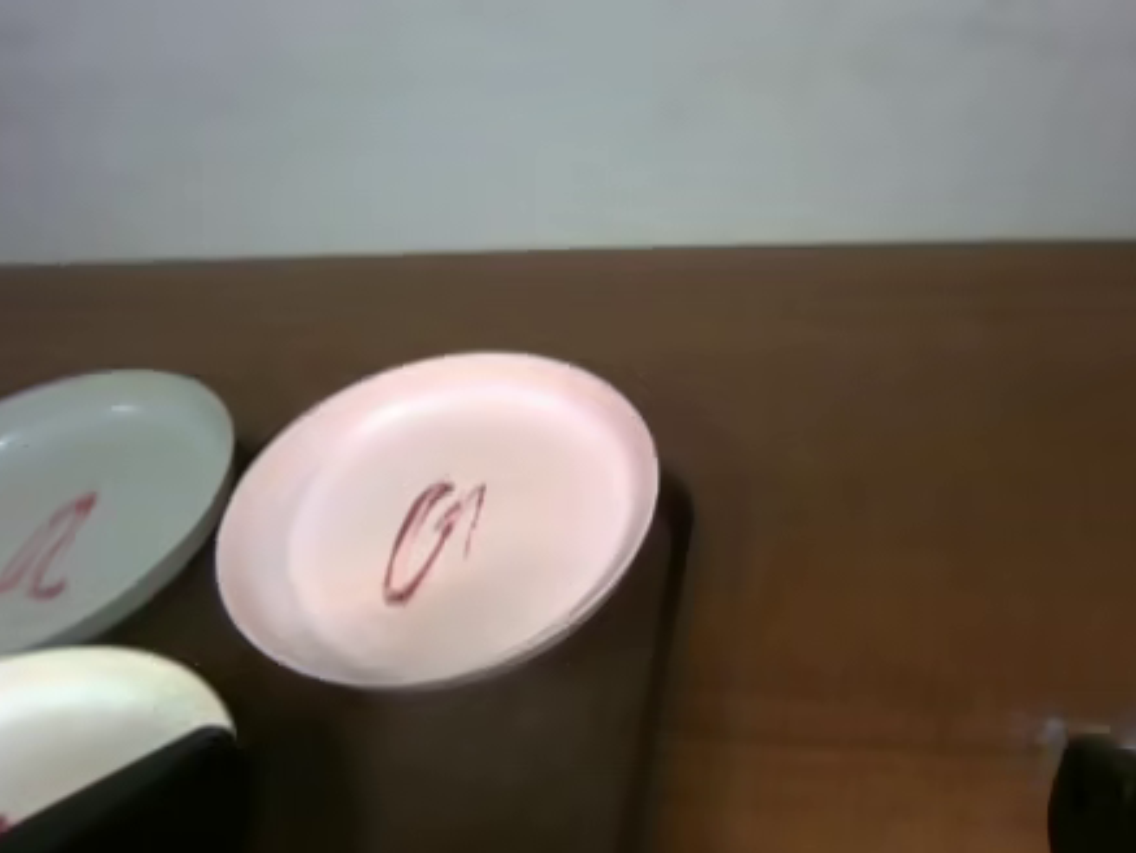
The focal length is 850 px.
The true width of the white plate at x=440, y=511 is 18.5 cm.
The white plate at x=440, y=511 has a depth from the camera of 37.7 cm.
